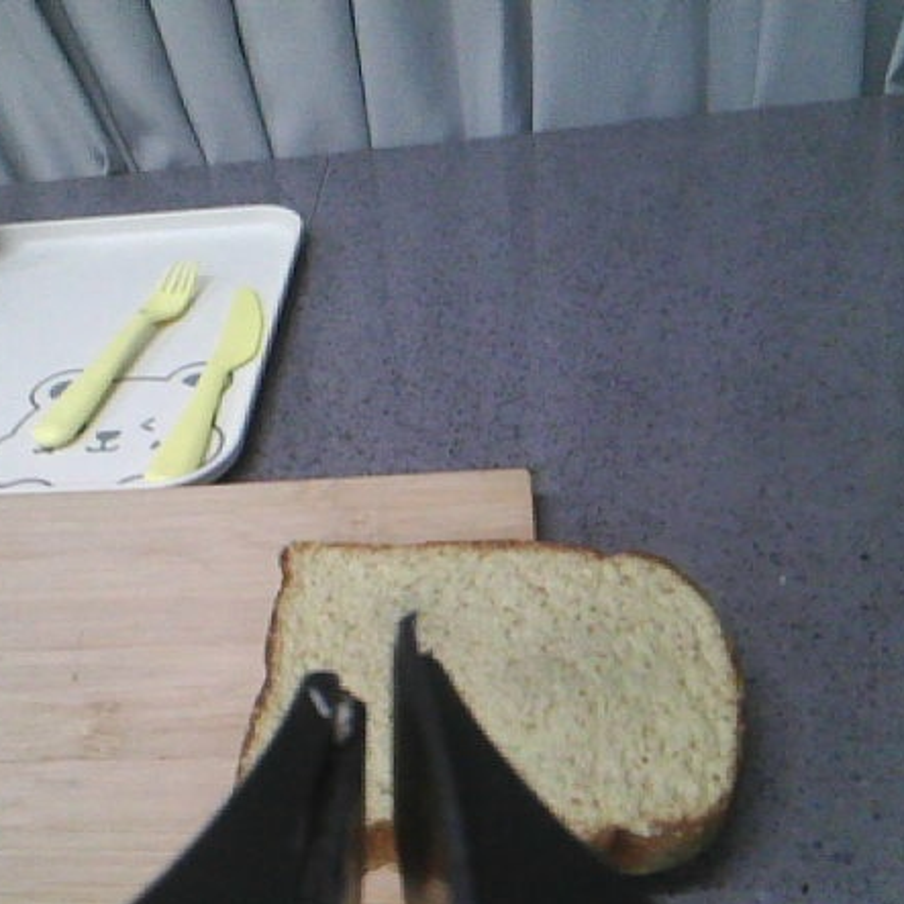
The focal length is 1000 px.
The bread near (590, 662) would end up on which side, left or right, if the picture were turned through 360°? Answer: right
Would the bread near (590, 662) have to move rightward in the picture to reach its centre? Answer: no
